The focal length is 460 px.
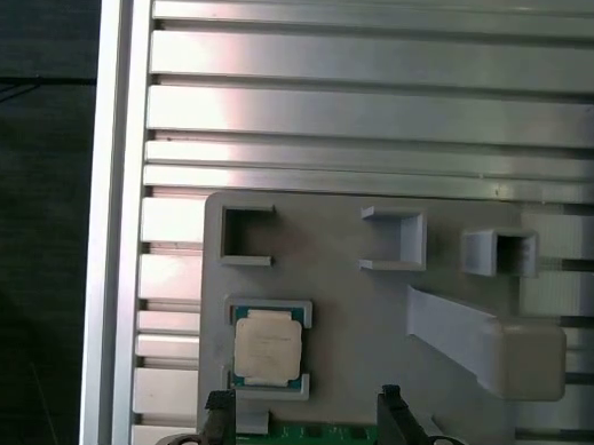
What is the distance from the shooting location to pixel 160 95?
31.9cm

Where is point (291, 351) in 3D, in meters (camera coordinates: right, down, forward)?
(-0.004, 0.083, 0.292)

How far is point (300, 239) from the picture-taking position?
1.023ft

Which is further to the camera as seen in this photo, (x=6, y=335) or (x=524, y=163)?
(x=6, y=335)

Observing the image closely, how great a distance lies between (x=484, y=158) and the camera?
32.6 centimetres

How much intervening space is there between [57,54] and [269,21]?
3.577 feet

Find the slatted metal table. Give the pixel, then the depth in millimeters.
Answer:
(373,64), 325 millimeters

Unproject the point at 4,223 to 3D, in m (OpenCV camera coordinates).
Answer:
(-0.765, 0.003, 1.148)

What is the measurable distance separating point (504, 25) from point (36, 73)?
1.21m

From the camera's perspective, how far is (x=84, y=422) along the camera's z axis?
1.009 feet

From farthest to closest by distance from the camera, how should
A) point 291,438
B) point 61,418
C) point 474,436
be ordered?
point 61,418, point 474,436, point 291,438

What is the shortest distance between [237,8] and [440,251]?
223 millimetres

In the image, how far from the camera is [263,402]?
0.30m

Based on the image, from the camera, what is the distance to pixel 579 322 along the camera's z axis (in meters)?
0.33

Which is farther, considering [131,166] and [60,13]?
[60,13]

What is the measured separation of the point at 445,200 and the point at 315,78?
125mm

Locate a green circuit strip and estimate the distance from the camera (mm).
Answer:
(309, 436), 288 mm

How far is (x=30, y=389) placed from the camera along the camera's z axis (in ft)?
3.68

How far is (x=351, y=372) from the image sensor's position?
0.31 meters
